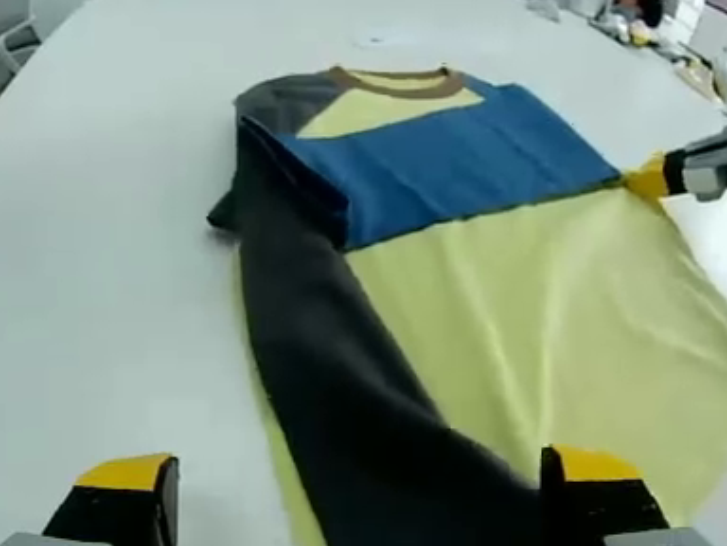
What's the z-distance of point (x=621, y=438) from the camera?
16.5 cm
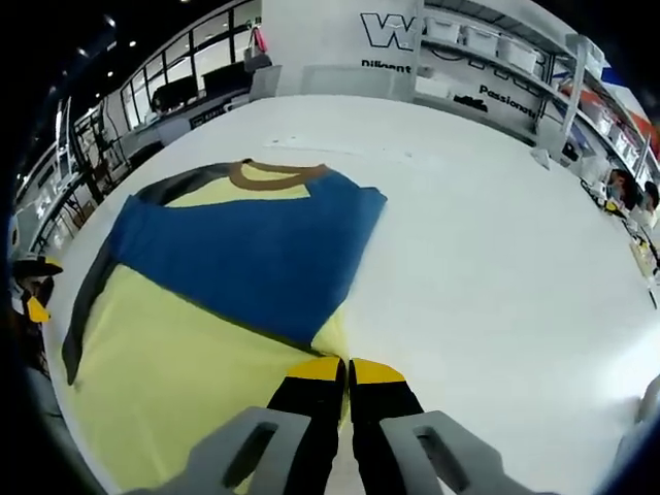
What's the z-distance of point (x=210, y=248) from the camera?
15.8 cm
